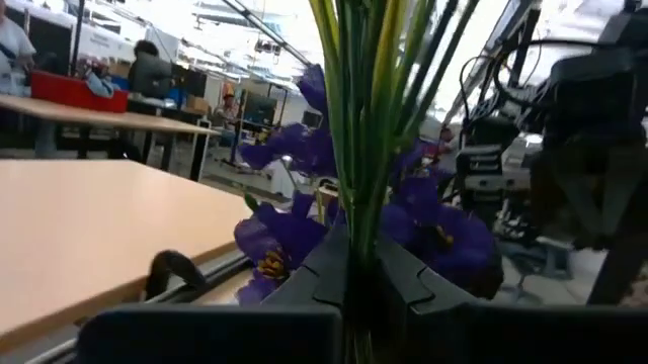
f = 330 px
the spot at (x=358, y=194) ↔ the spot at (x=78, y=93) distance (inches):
124.1
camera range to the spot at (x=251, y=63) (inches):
193.6
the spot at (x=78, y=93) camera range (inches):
98.1
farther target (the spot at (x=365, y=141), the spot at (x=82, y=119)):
spot at (x=82, y=119)
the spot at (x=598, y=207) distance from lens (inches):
8.1
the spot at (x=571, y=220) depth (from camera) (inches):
8.6
